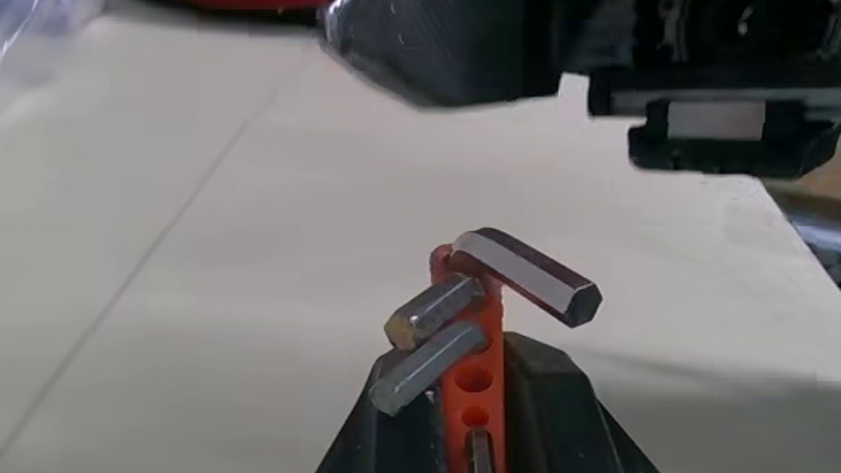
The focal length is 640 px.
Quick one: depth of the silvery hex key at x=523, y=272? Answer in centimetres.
The depth is 7.8 centimetres.
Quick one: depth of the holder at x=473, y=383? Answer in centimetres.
The depth is 8.0 centimetres.
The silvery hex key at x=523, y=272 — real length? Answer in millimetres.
My estimate is 20 millimetres.
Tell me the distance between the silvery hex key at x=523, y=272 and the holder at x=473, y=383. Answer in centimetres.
Roughly 1.5 centimetres.
